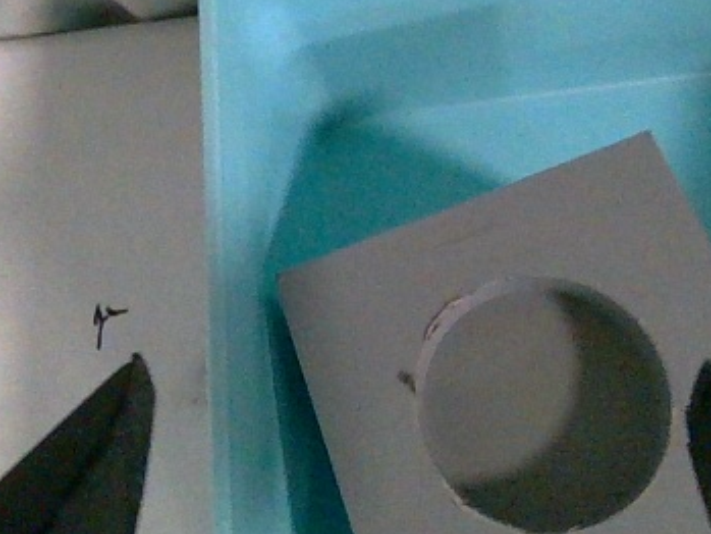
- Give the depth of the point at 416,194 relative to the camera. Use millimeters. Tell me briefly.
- In this image, the depth of the point at 416,194 is roughly 266 millimetres.
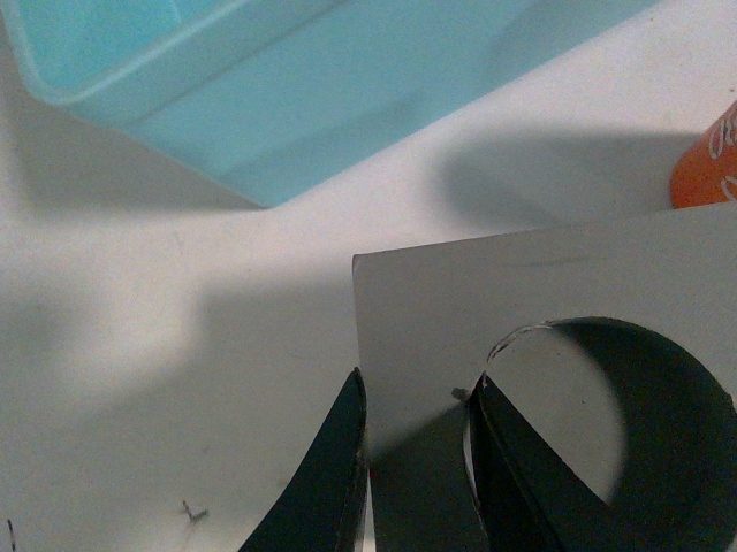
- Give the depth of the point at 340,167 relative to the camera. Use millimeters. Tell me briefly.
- In this image, the depth of the point at 340,167 is roughly 186 millimetres.
